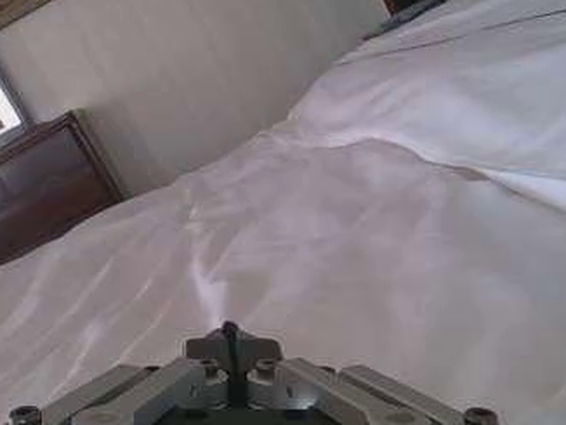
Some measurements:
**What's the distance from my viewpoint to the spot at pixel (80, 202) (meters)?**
Around 2.785 m

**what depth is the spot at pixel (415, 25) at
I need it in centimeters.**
Around 108.9 cm

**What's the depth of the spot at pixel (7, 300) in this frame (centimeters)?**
Around 100.9 cm

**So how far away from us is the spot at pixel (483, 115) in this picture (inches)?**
Around 21.5 in

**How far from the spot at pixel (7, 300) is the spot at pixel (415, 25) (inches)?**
Around 30.1 in

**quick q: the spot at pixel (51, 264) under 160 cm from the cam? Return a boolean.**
True

